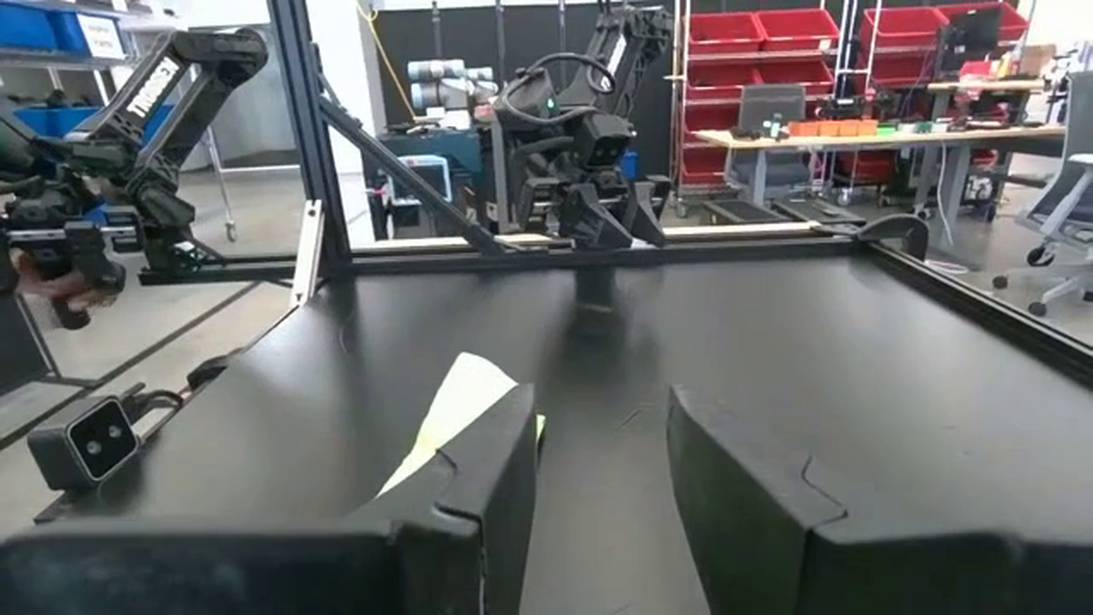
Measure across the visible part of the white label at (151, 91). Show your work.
True size ~ 8.7 cm
Edge pixels: (135, 113), (174, 62)
Apparent size = sqrt((174 - 135)**2 + (113 - 62)**2) = 64 px
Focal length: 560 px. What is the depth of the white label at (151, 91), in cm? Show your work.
Distance = focal length * true size / apparent size = 560 * 8.7 / 64 = 76.1 cm
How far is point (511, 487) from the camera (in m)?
0.076
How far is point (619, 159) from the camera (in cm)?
60.0
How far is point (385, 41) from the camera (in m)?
3.491
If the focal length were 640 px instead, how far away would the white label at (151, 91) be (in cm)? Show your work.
Distance = focal length * true size / apparent size = 640 * 8.7 / 64 = 87.0 cm
